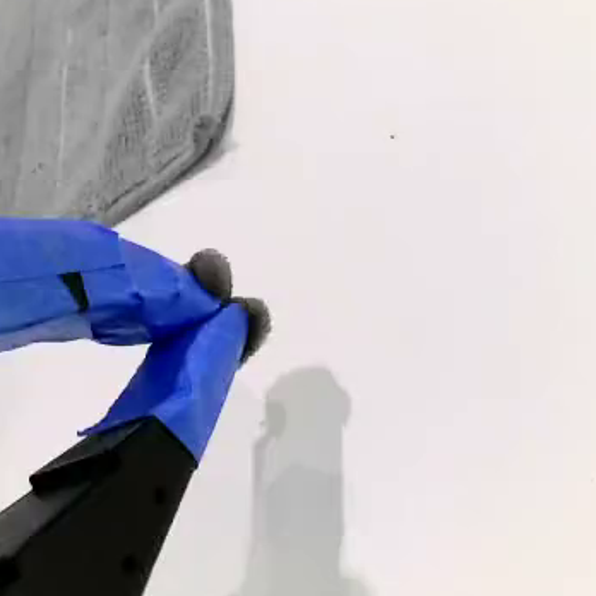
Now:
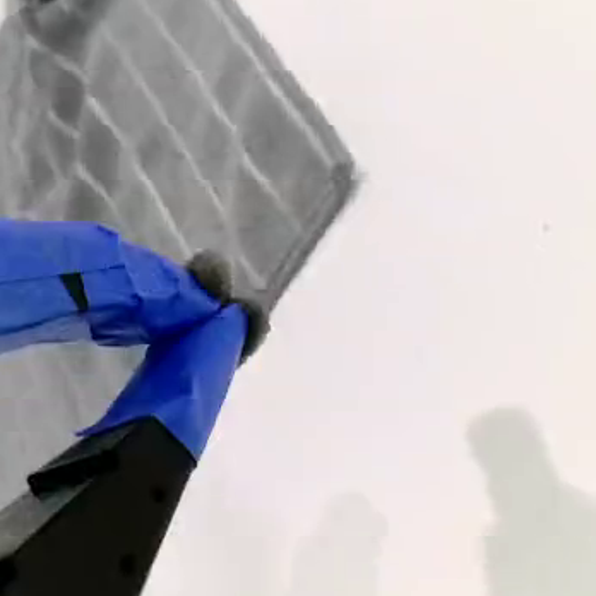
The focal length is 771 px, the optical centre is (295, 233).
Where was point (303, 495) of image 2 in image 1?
[59, 372]
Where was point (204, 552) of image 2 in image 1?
out of view
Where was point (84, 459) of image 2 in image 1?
on the gripper
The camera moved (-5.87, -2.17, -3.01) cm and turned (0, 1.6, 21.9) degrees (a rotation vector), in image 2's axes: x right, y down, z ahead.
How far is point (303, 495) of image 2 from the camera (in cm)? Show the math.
Match in image 1: (59, 372)
Lens distortion: small
Corrected for the turn = (59, 372) rotated by (0, -1.6, -21.9) degrees = (105, 456)
Shift in x = 105 − 303 = -198 px
Pixels from centre = 105 − 295 = -190 px
Depth = (focal length × move right − pixels from centre × move ahead) / shift = (771 × (-5.87) − (-190) × (-3.01)) / (-198) = (-4525.77 − 571.9) / (-198) = -5097.67 / (-198) = 25.7 cm
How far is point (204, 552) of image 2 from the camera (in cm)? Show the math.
Match in image 1: out of view, so can't triangulate
Depth by eye ≈ 29.3 cm
